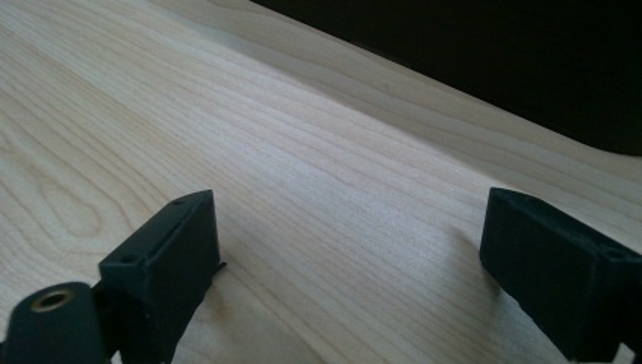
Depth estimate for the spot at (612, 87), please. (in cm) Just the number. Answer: 10.1
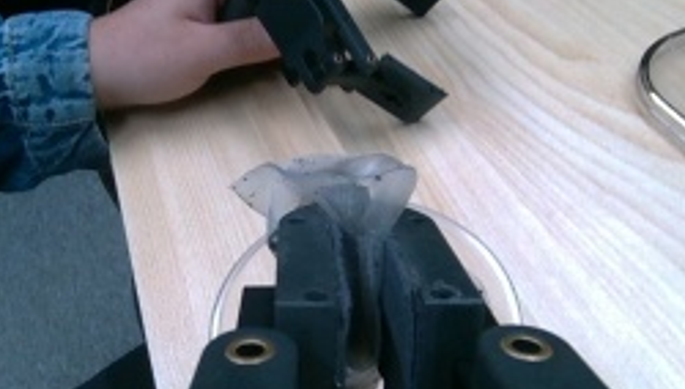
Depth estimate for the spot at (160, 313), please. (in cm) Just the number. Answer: 25.6
